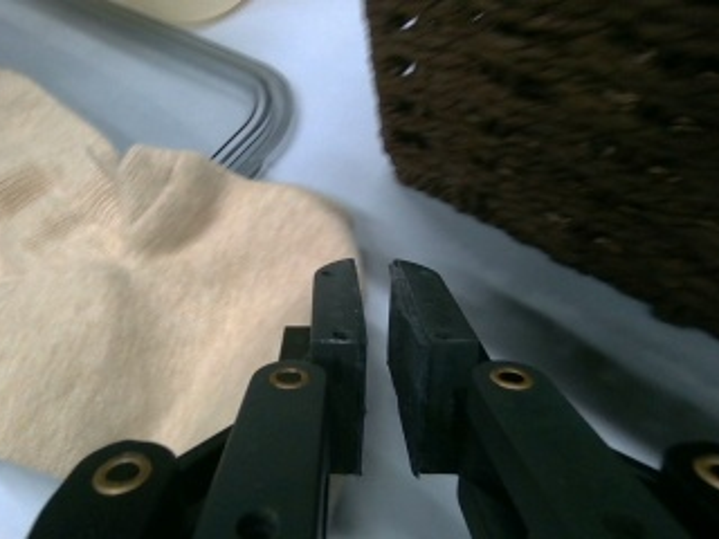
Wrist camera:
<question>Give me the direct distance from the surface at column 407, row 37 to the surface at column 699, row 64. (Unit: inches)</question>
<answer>2.2</answer>
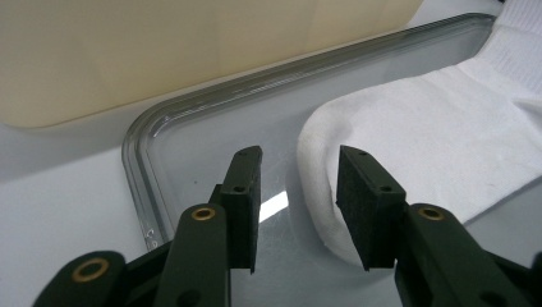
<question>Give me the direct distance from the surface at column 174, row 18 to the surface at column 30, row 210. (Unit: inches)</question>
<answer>4.0</answer>
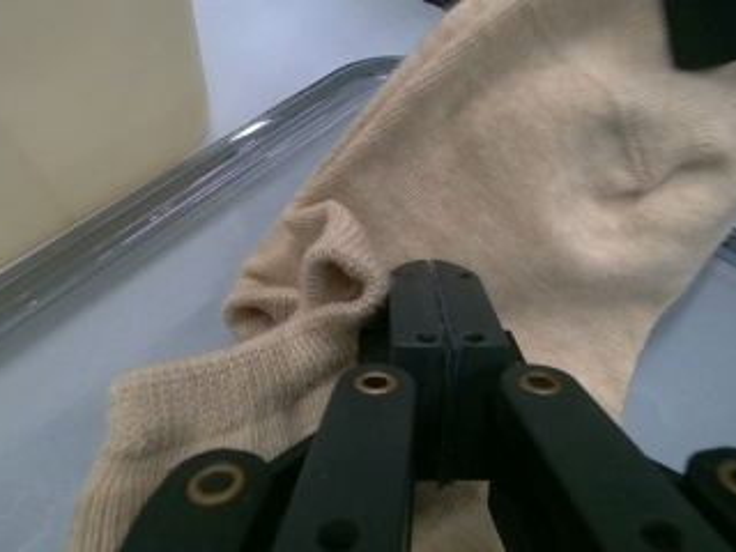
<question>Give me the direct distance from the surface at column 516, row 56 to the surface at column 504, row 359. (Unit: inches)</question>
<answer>2.3</answer>
